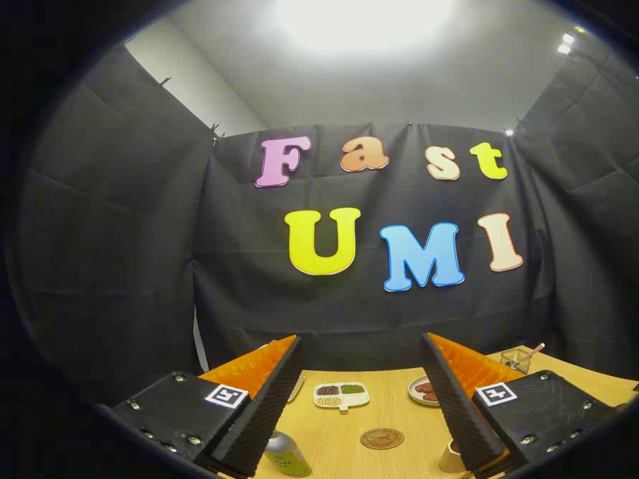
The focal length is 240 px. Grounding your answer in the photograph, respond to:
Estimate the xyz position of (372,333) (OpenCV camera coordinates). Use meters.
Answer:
(0.183, 0.396, 0.783)

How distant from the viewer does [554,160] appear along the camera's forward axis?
24.30 inches

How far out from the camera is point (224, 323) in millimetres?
867

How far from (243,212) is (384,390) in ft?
3.084

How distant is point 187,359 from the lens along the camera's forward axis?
75.0 cm

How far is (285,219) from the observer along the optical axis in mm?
974

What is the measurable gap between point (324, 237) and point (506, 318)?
854 mm

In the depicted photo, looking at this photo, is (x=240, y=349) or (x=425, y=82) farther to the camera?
(x=425, y=82)

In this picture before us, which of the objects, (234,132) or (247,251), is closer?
(247,251)

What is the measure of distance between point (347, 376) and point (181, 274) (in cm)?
78.2

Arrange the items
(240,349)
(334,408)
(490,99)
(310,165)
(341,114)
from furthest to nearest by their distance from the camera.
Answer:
(341,114), (490,99), (310,165), (240,349), (334,408)

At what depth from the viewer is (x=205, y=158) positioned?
1.105m

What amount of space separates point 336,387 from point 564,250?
42.23 inches

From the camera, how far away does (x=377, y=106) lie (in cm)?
206.9

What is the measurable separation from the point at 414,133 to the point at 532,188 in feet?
2.297

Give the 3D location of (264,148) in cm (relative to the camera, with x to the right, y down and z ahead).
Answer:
(-30.3, -54.0, 112.9)

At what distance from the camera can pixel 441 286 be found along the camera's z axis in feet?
2.622

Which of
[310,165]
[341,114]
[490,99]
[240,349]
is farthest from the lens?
[341,114]

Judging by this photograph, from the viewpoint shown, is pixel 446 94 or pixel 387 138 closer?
pixel 387 138

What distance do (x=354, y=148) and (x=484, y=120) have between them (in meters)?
1.961

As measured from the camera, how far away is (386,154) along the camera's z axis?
3.399 feet

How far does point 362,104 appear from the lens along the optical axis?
6.842 ft

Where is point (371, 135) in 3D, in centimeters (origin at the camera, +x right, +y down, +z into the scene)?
(24.4, -61.9, 109.3)
